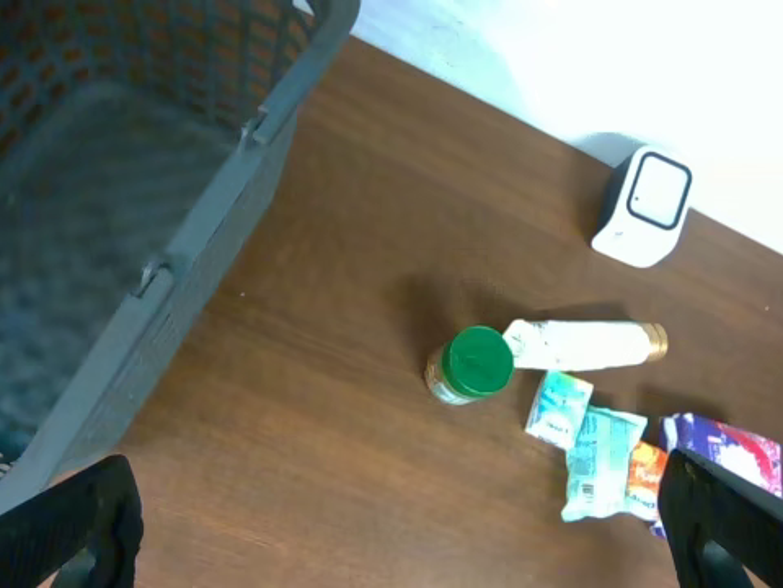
Distance from the fingertips to the green round lid at column 475, row 356: 42 cm.
